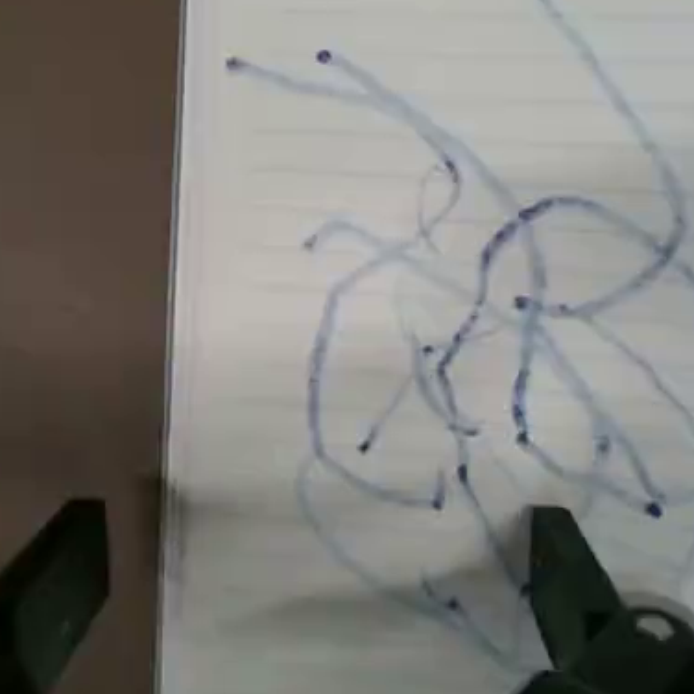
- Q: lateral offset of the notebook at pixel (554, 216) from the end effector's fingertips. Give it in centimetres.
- Right 4.6 cm.
